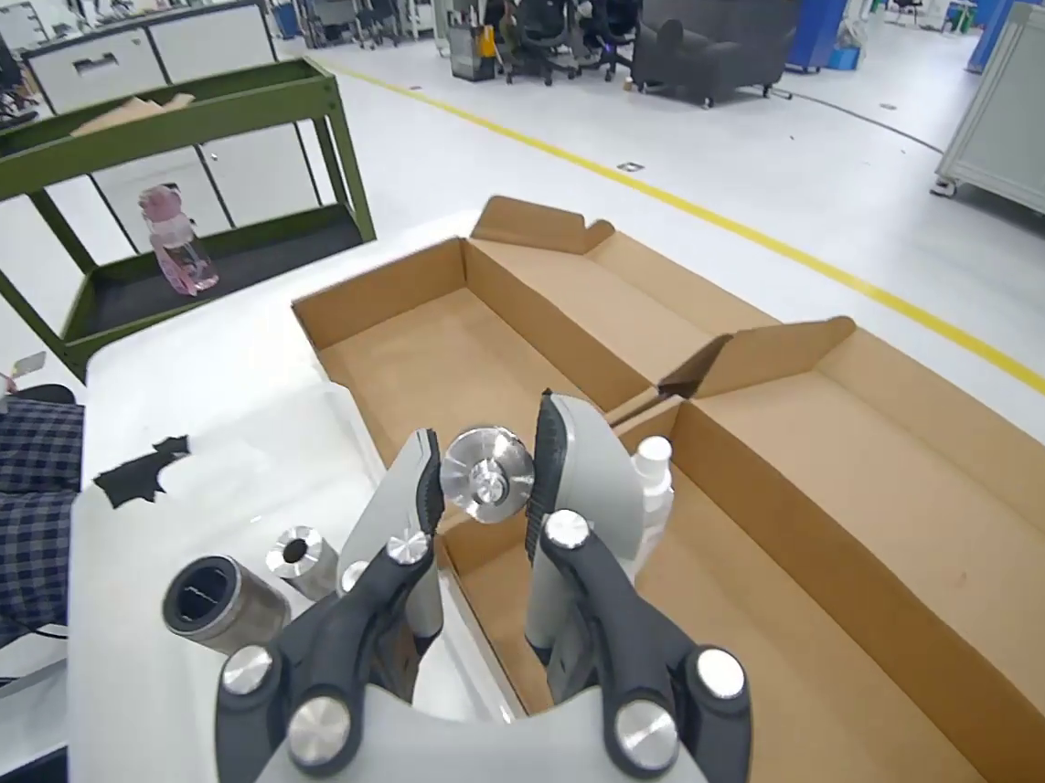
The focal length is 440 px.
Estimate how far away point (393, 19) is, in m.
4.639
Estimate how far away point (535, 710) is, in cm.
26.2
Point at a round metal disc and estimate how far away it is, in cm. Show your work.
Pixel: (484, 485)
Edges: (442, 475), (533, 475)
Apparent size = 533 - 442 = 91 px
True size ~ 2.4 cm
Depth = focal length * true size / apparent size = 440 * 2.4 / 91 = 11.6 cm
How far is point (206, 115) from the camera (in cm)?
64.6
